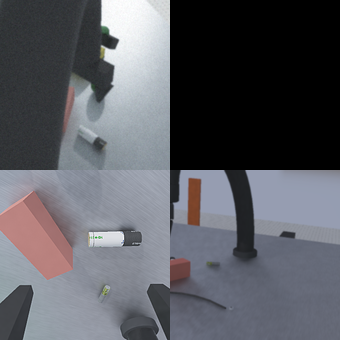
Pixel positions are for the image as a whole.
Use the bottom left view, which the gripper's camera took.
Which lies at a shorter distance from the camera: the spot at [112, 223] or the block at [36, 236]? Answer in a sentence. Comparing the spot at [112, 223] and the block at [36, 236], the smaller distance from the camera belongs to the block at [36, 236].
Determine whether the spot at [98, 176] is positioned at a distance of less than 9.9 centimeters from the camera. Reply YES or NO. NO
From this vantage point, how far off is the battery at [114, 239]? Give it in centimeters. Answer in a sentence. The range from the camera to the battery at [114, 239] is 18.6 centimeters.
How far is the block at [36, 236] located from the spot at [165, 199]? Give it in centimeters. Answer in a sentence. The block at [36, 236] and the spot at [165, 199] are 16.5 centimeters apart.
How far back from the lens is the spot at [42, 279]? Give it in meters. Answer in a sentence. Along the camera's viewing axis, the spot at [42, 279] is 0.246 meters out.
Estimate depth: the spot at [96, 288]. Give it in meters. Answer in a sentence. In this image, the depth of the spot at [96, 288] is roughly 0.272 meters.
